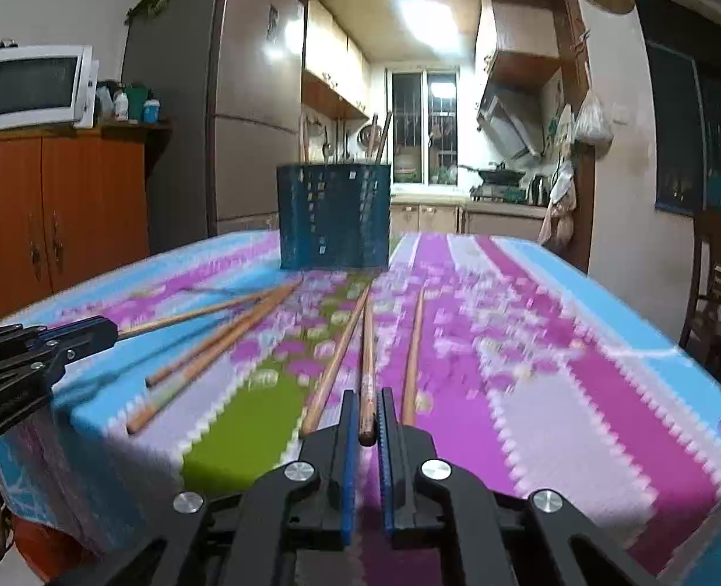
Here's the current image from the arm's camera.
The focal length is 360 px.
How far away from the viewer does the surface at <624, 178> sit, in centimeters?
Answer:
around 123.2 cm
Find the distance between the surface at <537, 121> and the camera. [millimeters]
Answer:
around 2021 mm
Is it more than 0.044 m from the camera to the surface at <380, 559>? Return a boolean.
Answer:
true
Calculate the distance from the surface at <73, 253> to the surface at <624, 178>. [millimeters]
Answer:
around 2083 mm
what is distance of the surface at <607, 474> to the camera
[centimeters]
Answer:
around 11.1 cm
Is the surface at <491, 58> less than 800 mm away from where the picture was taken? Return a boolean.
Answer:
false
